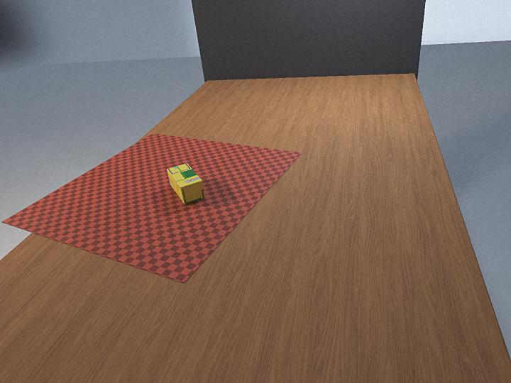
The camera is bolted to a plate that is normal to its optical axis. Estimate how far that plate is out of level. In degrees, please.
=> 59
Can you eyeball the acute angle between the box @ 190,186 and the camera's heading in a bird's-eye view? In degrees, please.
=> 24
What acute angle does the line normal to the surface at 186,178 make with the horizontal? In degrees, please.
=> 90
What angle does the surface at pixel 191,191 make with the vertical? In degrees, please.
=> 0
